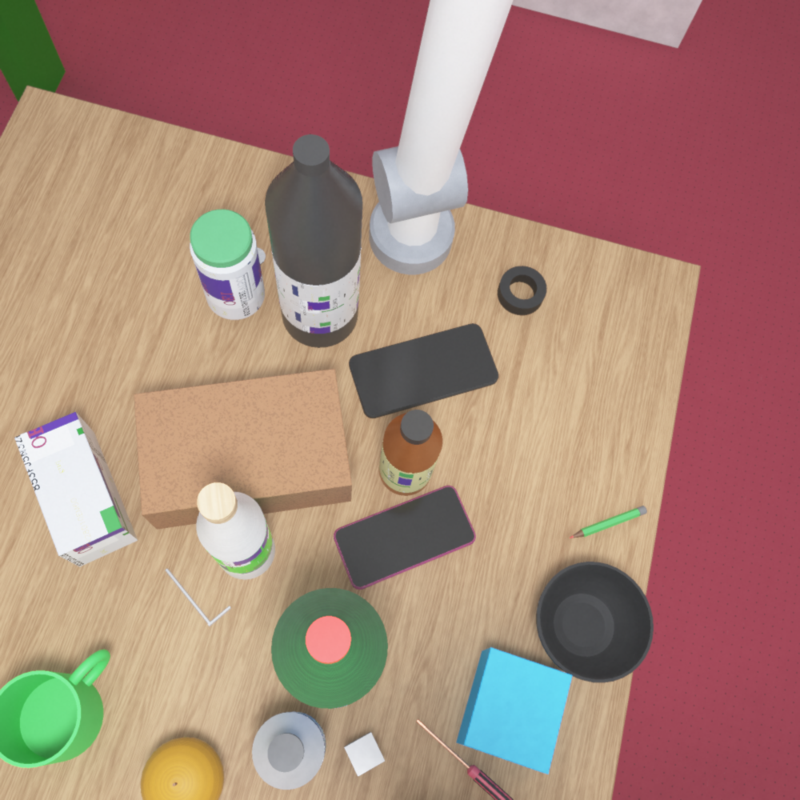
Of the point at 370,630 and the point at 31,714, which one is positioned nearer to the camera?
the point at 370,630

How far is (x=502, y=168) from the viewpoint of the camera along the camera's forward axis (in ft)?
7.203

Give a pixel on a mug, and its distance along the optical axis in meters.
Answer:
[51,714], 0.837 meters

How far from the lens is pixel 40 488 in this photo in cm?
84.2

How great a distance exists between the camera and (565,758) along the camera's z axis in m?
0.857

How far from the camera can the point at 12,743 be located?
2.612 feet

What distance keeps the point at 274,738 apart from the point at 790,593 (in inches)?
59.18

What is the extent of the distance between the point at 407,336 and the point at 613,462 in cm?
27.1

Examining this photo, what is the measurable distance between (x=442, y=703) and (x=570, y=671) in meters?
0.132

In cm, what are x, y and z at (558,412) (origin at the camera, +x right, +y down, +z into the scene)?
(17.9, 1.4, 97.8)

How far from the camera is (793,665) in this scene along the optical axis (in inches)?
72.00

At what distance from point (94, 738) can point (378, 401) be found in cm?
44.0

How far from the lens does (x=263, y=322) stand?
99.2 cm

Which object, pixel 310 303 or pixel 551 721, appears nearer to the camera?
pixel 551 721

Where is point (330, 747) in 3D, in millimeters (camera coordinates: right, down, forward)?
(-68, 339, 847)

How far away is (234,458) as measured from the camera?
2.825 ft

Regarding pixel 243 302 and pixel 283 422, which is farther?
pixel 243 302

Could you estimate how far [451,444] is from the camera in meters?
0.958
